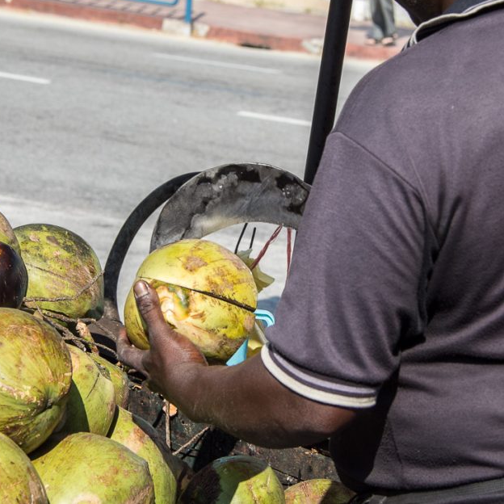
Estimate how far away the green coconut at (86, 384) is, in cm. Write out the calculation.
Endpoints: (74, 346), (69, 433)
Real size ≈ 20.2 cm
Apparent size = √((74 - 69)² + (433 - 346)²) = 87 px
Focal length ≈ 930 px
Depth = focal length × real size / apparent size = 930 × 20.2 / 87 = 215.9 cm
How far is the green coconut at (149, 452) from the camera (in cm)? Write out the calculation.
Endpoints: (116, 413), (176, 501)
Real size ≈ 25.3 cm
Apparent size = √((176 - 116)² + (501 - 413)²) = 107 px
Depth = focal length × real size / apparent size = 930 × 25.3 / 107 = 219.9 cm
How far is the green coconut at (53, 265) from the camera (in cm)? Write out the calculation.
Endpoints: (58, 226), (58, 314)
Real size ≈ 27.2 cm
Apparent size = 314 - 226 = 88 px
Depth = focal length × real size / apparent size = 930 × 27.2 / 88 = 287.5 cm
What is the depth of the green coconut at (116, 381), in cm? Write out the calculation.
Endpoints: (94, 353), (125, 408)
Real size ≈ 16.4 cm
Apparent size = √((125 - 94)² + (408 - 353)²) = 63 px
Depth = focal length × real size / apparent size = 930 × 16.4 / 63 = 242.1 cm
